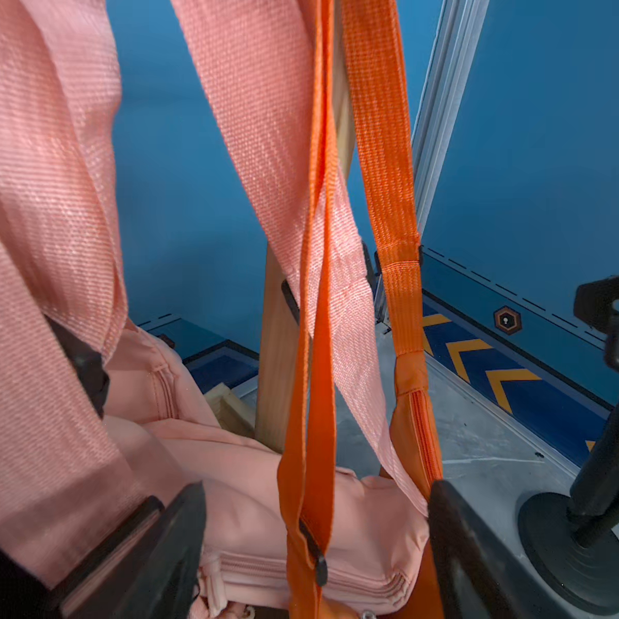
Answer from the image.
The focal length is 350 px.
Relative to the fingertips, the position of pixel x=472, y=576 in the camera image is lower.
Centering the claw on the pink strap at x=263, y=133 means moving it 1.7 centimeters to the left and 8.4 centimeters up.
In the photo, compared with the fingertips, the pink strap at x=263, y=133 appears higher.
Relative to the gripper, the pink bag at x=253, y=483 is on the left.
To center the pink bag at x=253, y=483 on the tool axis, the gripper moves 5.7 centimeters to the left and 17.1 centimeters down.
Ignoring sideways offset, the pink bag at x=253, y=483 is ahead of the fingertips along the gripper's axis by 13.5 centimeters.
